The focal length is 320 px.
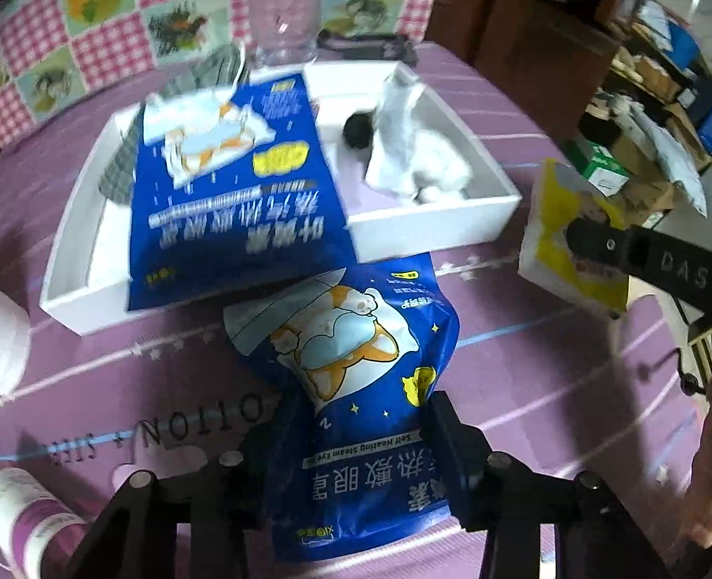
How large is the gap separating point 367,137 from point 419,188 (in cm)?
4.4

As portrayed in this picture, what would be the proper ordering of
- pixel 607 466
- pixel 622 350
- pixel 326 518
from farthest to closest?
1. pixel 622 350
2. pixel 607 466
3. pixel 326 518

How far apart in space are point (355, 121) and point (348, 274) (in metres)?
0.103

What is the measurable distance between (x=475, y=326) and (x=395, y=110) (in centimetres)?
12.1

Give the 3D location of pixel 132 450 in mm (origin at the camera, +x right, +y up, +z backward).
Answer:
(-112, -76, -115)

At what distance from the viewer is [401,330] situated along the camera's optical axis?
12.4 centimetres

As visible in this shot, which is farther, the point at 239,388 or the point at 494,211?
the point at 494,211

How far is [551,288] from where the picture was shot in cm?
15.0

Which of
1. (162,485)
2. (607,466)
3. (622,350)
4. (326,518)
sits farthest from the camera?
(622,350)

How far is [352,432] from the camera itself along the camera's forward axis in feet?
0.339

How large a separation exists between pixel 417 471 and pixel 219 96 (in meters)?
0.205

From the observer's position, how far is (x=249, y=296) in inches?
6.16

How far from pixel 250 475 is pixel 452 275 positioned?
0.143 meters

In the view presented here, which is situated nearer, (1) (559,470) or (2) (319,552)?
(2) (319,552)

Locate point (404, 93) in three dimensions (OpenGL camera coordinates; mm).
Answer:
(25, 103, -144)

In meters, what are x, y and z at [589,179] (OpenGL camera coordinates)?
(0.687, 0.345, -0.726)

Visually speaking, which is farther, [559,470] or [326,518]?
[559,470]

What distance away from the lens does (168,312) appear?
0.152 metres

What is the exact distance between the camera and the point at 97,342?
0.139 m

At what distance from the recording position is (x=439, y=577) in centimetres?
9.7

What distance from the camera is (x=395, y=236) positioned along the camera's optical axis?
15.3 cm

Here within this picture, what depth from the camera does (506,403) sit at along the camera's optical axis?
14.0 centimetres

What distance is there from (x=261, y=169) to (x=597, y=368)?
0.217m
